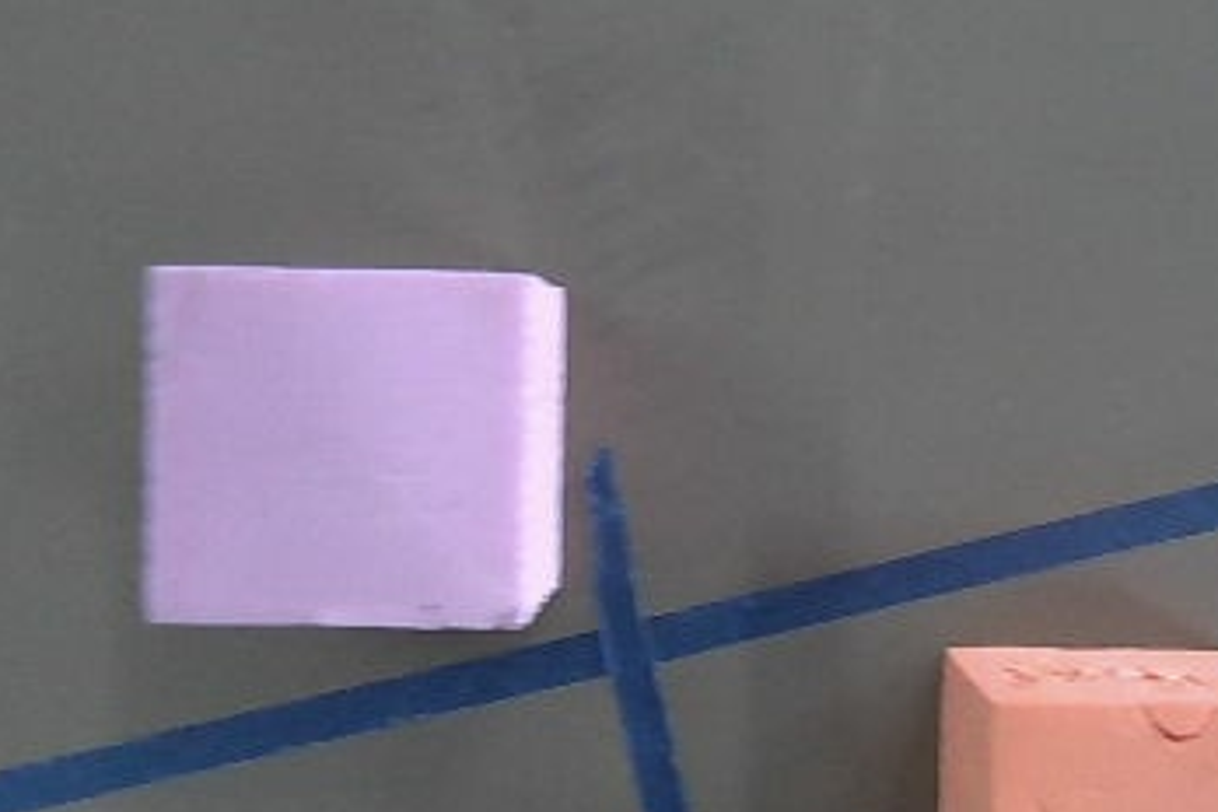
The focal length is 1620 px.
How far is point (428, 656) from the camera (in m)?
0.35
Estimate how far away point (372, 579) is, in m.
0.29
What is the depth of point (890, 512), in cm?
35.4
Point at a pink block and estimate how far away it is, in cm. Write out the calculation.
Pixel: (351, 428)
Edge pixels: (352, 623), (356, 270)
Size in pixels = sqrt((356 - 352)^2 + (623 - 270)^2) = 353 px
Physical size: about 6.3 cm
Distance = focal length * physical size / size in pixels = 1620 * 6.3 / 353 = 28.9 cm
